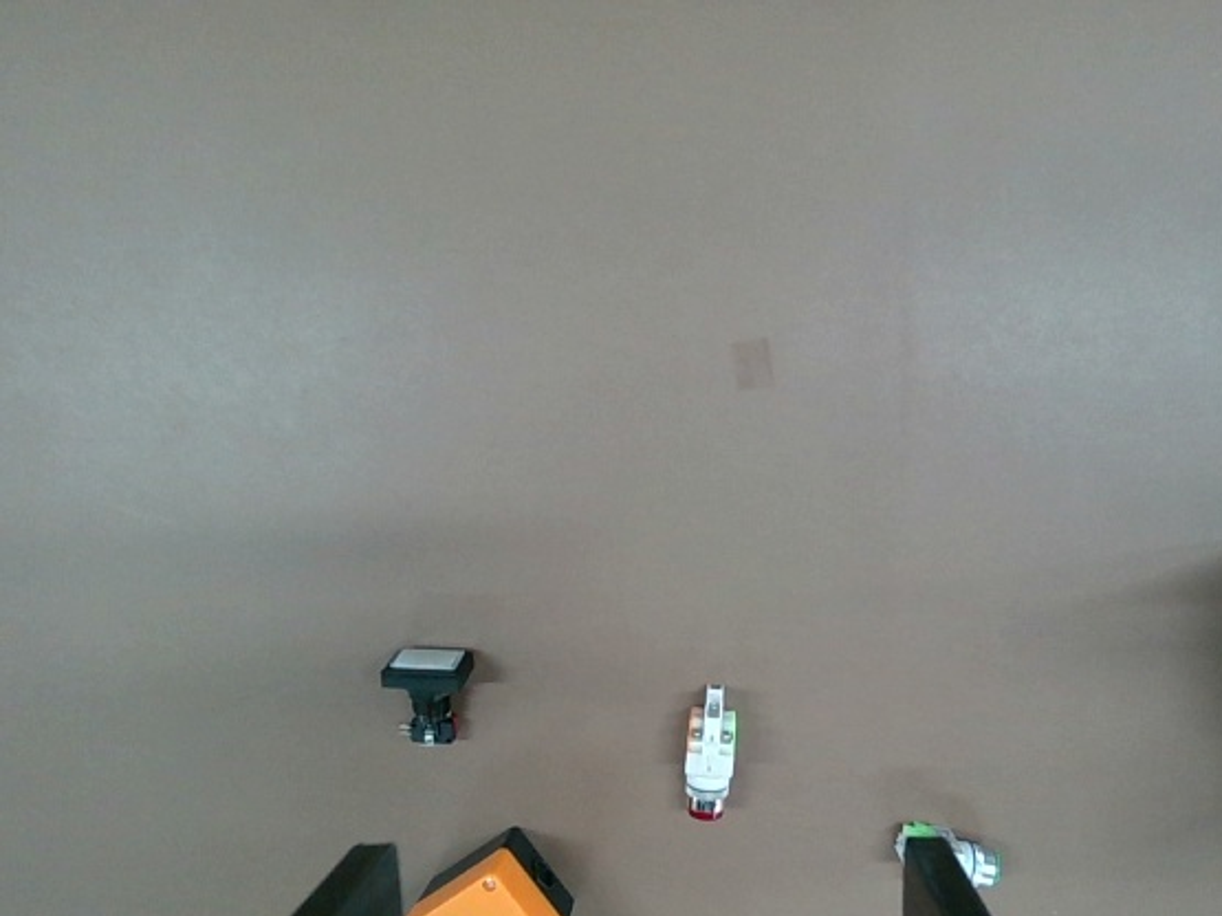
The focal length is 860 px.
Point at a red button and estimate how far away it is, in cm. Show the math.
Position in the image: (712, 756)
Edge pixels: (705, 820), (716, 686)
Size in pixels = √((716 - 705)² + (820 - 686)²) = 134 px
Actual size ≈ 8.7 cm
Depth = focal length · actual size / size in pixels = 860 · 8.7 / 134 = 55.8 cm
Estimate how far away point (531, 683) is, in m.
0.562
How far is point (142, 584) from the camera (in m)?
0.552
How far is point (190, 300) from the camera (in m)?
0.525
